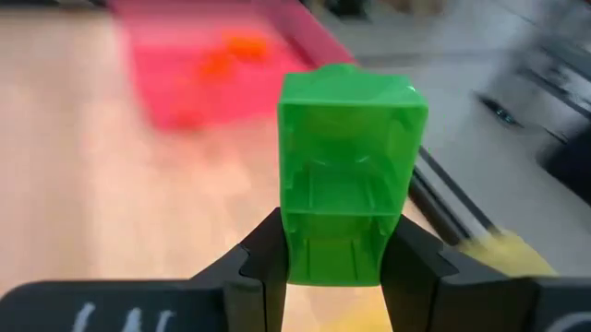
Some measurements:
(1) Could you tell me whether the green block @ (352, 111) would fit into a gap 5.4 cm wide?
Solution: Yes
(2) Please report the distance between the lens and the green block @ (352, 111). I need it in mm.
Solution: Somewhere near 68 mm.
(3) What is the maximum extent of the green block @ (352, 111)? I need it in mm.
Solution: Roughly 66 mm at its longest.
